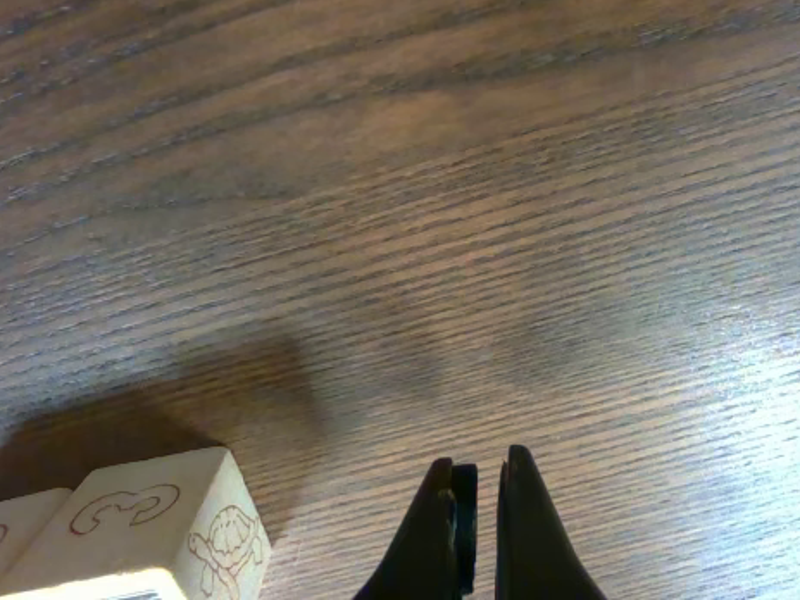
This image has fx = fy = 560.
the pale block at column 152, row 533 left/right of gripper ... Left
